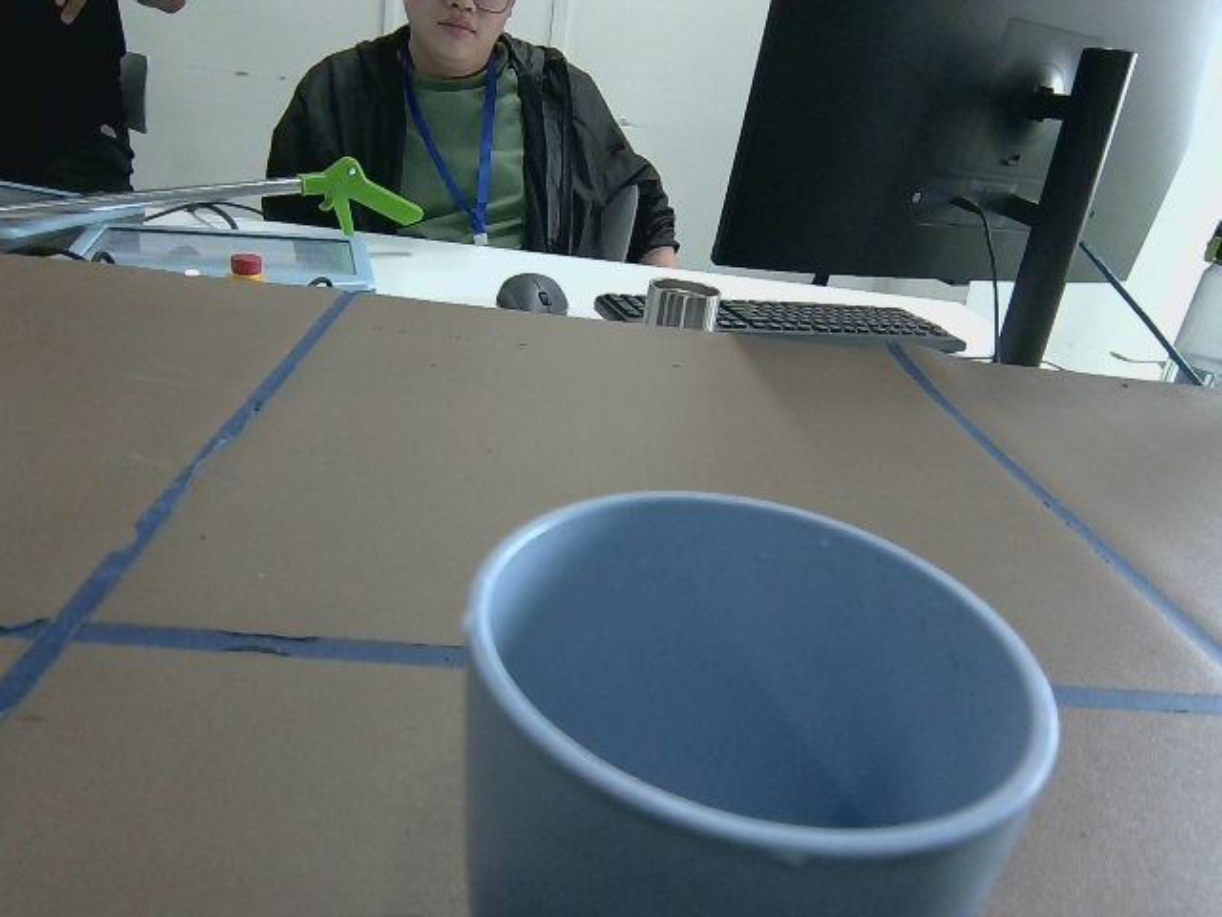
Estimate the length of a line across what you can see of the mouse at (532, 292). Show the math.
True size ≈ 7.4 cm
Edges: (501, 289), (564, 296)
Size in the image = √((564 − 501)² + (296 − 289)²) = 63 px
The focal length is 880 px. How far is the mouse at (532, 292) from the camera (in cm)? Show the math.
Depth = focal length × true size ÷ size in the image = 880 × 7.4 ÷ 63 = 103.4 cm
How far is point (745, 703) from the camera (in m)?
0.166
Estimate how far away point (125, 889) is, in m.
0.189
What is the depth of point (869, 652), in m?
0.151
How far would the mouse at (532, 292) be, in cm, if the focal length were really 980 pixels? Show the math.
Depth = focal length × true size ÷ size in the image = 980 × 7.4 ÷ 63 = 115.1 cm
